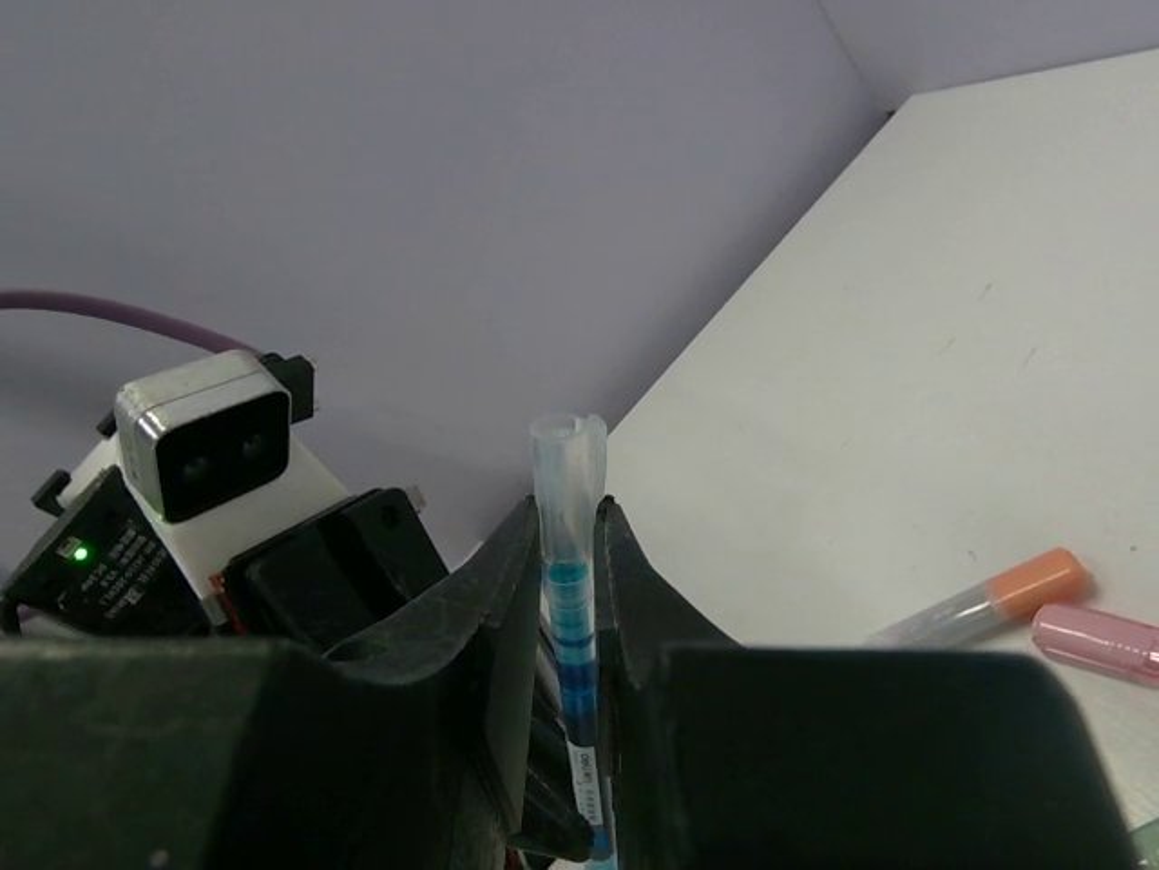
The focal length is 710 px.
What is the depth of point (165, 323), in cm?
62.7
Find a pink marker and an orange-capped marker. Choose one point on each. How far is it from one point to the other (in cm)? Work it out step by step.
Pink marker: at (1089, 638), depth ≈ 32.7 cm
Orange-capped marker: at (1053, 579), depth ≈ 35.2 cm
Gap across the image ≈ 2.3 cm
Depth gap = 35.2 − 32.7 = 2.5 cm
Straight-line distance = √(gap across the image² + depth gap²) = √(2.3² + 2.5²) = 3.4 cm
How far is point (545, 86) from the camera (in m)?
0.711
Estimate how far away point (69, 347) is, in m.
0.600
